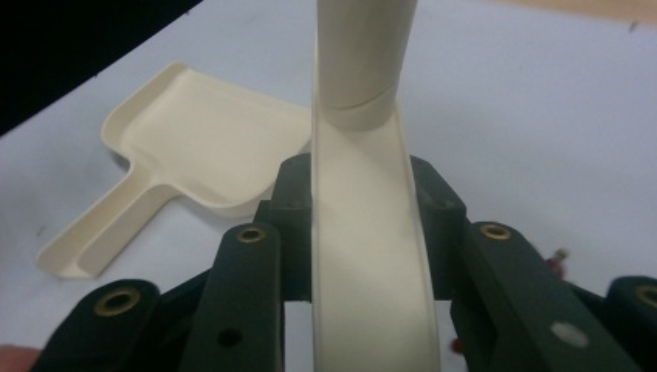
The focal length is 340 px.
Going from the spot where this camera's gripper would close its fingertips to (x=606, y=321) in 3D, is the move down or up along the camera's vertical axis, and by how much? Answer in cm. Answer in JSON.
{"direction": "down", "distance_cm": 1.8}

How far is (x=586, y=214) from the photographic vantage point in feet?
0.551

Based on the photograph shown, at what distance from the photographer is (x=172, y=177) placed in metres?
0.240

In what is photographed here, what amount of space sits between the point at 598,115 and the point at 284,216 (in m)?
0.216

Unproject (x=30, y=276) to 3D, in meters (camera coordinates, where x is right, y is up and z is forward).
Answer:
(-0.193, -0.059, 0.217)

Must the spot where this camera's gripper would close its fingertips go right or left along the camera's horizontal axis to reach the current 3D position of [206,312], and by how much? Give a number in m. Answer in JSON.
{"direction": "left", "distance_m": 0.028}

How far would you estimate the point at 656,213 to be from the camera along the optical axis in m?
0.162

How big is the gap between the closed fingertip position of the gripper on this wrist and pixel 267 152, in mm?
135

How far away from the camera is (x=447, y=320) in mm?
150

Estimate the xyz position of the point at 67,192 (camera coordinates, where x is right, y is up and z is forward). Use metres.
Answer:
(-0.199, -0.006, 0.255)

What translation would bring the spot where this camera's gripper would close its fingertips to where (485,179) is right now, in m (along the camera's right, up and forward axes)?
(0.081, 0.010, 0.078)

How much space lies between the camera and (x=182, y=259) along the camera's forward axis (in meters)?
0.202

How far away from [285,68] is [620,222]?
248 millimetres

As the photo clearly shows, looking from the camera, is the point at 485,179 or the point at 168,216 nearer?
the point at 485,179

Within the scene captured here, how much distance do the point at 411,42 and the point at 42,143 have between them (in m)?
0.333

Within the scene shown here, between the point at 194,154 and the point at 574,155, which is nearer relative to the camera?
the point at 574,155

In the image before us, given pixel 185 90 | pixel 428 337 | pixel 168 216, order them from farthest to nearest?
pixel 185 90, pixel 168 216, pixel 428 337

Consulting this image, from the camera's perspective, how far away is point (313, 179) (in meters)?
0.087

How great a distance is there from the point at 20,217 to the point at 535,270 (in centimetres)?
32.7

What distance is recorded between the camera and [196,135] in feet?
0.855

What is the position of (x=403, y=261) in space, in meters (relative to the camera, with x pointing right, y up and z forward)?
(0.017, -0.017, 0.075)

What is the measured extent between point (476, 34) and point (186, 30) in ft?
0.957

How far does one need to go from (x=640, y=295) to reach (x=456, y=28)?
0.874ft

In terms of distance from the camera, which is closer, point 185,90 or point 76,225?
point 76,225

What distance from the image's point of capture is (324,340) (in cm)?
6.6

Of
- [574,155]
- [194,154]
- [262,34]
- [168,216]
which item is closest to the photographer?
[574,155]

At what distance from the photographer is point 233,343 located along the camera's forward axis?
50 millimetres
